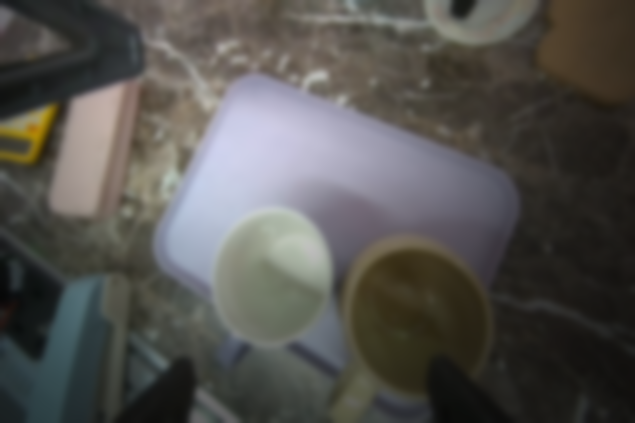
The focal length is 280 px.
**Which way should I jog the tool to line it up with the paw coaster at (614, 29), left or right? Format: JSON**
{"result": "right"}

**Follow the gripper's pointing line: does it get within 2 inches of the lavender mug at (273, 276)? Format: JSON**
{"result": false}

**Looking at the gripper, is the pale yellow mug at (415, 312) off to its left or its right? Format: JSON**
{"result": "right"}

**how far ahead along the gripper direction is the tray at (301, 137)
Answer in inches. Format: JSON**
{"result_in": 9.3}

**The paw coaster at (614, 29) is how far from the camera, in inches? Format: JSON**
{"result_in": 9.9}

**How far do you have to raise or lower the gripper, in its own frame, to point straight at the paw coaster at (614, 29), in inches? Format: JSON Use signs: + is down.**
{"down_in": -4.4}

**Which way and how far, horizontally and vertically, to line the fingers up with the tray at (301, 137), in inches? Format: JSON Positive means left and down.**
{"left_in": 0.1, "down_in": -0.8}

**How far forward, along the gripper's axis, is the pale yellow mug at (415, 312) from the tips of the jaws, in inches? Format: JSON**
{"result_in": 4.5}

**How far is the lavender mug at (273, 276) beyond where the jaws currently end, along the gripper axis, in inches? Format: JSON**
{"result_in": 6.1}

